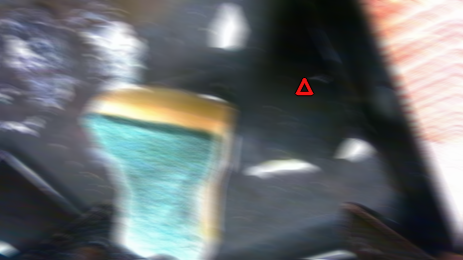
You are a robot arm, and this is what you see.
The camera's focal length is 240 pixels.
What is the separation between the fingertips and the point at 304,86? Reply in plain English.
About 6.4 cm from the point at 304,86.
